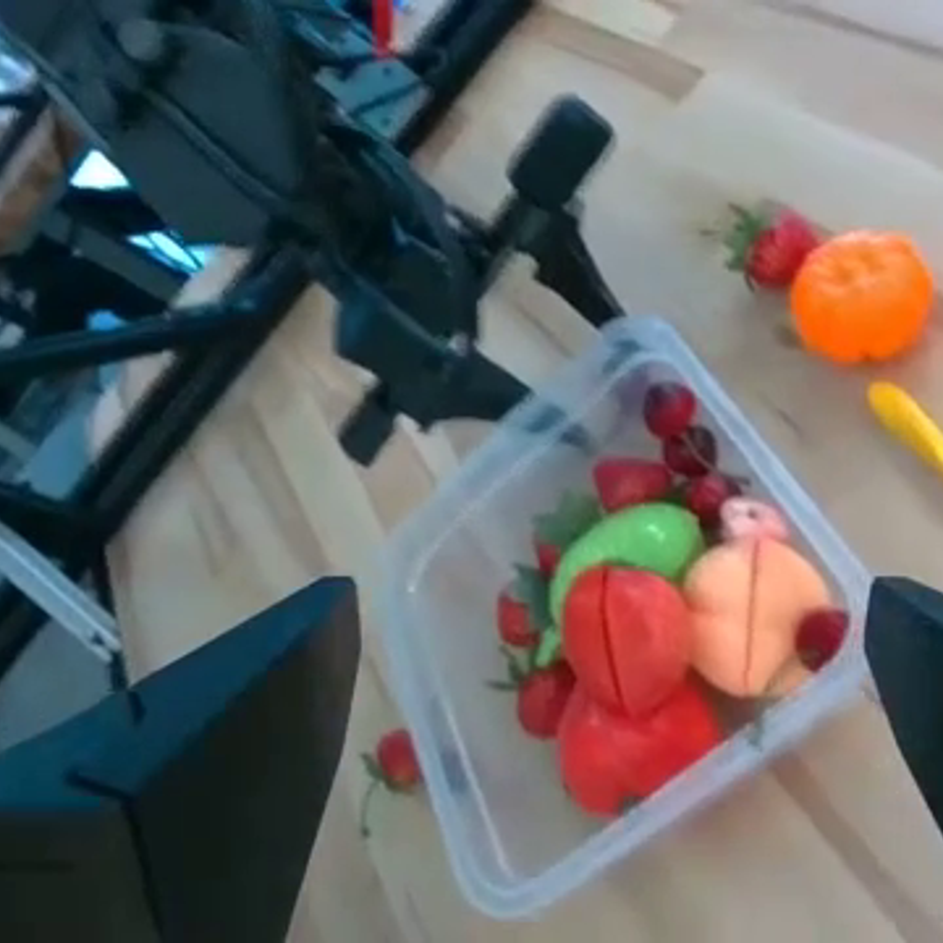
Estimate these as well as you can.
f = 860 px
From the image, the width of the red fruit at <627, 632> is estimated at 43 mm.
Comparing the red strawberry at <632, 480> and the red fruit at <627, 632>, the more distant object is the red strawberry.
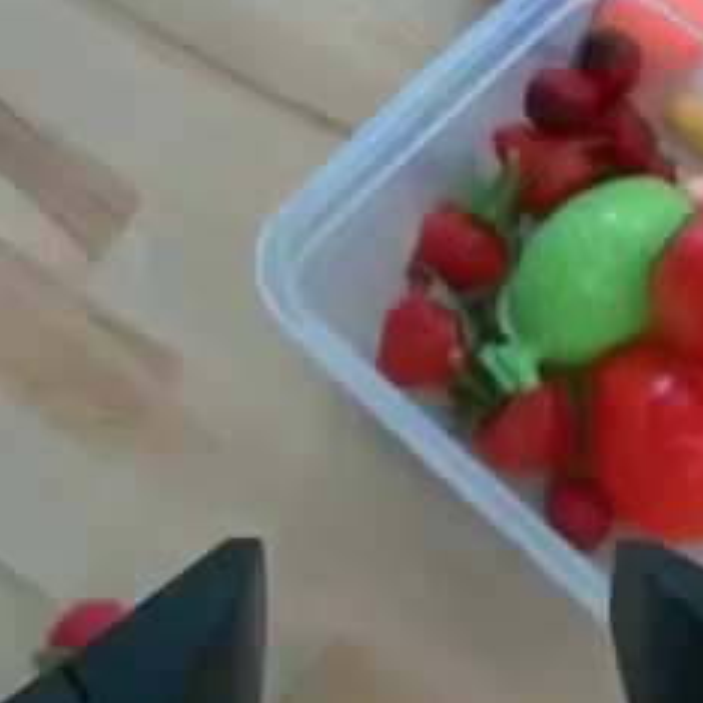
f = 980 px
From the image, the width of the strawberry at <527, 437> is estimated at 27 mm.
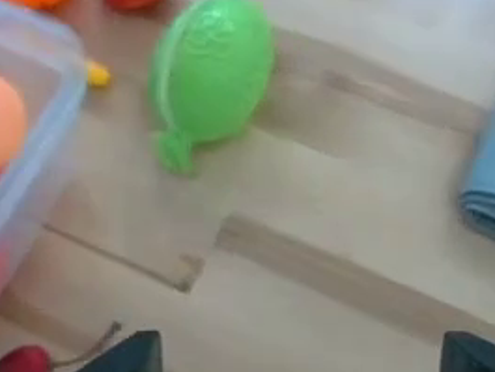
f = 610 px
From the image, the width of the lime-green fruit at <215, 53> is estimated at 47 mm.
